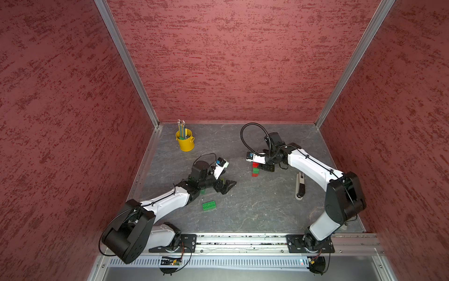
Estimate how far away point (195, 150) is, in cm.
108.5
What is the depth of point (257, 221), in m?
0.824
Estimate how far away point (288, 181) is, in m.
0.960
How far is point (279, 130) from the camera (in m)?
1.199
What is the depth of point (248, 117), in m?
1.225
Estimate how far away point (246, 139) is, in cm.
114.9
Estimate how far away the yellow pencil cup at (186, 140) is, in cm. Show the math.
Real span ~ 14.7 cm
Opposite edges: (181, 129), (190, 150)
Apparent span = sqrt((190 - 181)**2 + (150 - 129)**2) = 23 px
Focal length ~ 170 px
Distance = focal length * real span / apparent span = 170 * 14.7 / 23 = 108.7 cm
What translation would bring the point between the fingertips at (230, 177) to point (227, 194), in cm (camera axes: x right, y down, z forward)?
-1.5, 10.3, 6.3
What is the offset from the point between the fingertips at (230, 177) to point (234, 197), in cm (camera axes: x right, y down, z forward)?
2.0, 11.6, 5.3
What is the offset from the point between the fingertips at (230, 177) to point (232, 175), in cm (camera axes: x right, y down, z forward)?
1.1, 1.7, 13.4
